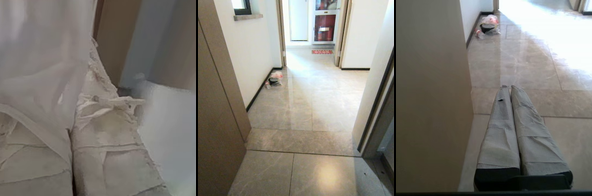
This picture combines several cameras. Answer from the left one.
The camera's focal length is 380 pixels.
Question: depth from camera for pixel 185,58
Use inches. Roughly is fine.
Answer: 27 in or so.

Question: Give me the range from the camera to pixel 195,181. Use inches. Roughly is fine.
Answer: Looks like 24 in.

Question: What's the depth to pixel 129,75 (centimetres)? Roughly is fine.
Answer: Pixel 129,75 sits about 90 cm away.

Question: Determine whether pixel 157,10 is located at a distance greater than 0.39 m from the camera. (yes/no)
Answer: Yes

